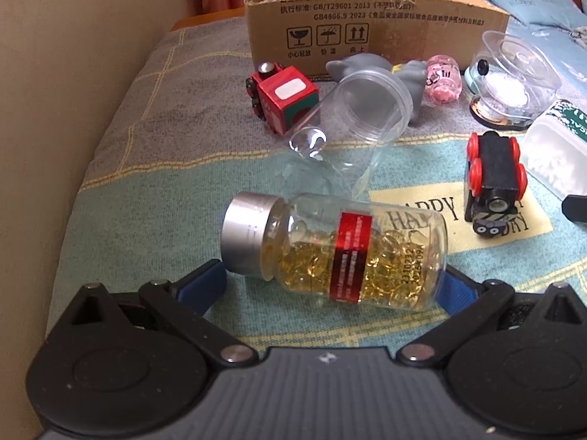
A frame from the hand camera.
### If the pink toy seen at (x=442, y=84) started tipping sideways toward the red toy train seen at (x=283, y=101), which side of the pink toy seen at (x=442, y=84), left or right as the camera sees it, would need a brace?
left

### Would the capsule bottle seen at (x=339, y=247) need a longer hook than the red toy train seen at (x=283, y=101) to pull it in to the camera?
no

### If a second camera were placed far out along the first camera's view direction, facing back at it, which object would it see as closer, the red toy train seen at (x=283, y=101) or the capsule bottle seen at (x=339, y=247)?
the red toy train

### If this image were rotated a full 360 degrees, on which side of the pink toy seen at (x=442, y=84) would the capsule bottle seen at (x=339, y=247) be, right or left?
left

